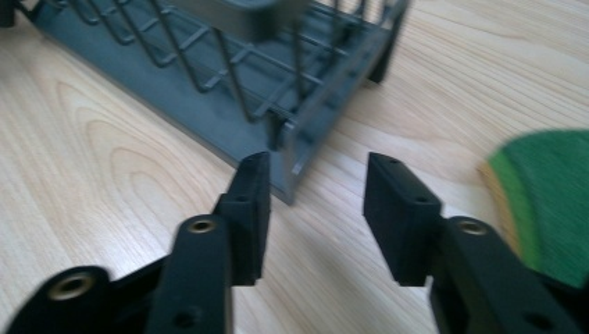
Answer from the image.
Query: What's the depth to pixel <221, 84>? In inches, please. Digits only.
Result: 6.5
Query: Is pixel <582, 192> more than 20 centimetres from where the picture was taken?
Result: no
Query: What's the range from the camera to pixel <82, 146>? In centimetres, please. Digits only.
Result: 17.1
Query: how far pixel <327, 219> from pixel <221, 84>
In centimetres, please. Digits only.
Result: 9.1
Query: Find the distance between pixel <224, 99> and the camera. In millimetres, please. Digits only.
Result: 161
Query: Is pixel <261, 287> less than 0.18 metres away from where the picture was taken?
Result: yes
